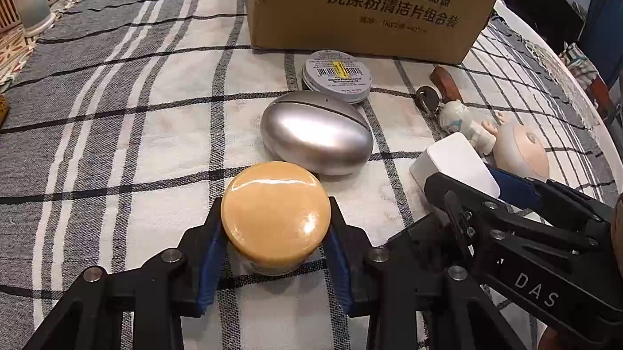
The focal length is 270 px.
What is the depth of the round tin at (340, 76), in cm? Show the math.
Real size ≈ 4.8 cm
Endpoints: (305, 63), (370, 87)
Size in the image = √((370 − 305)² + (87 − 63)²) = 69 px
Distance from the camera = focal length × real size / size in the image = 270 × 4.8 / 69 = 18.8 cm
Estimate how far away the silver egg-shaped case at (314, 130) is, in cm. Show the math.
Real size ≈ 6.1 cm
Endpoints: (264, 110), (370, 154)
Size in the image = √((370 − 264)² + (154 − 110)²) = 115 px
Distance from the camera = focal length × real size / size in the image = 270 × 6.1 / 115 = 14.3 cm
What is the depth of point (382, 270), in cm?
6.8
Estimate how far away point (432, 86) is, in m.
0.217
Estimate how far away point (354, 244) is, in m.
0.084
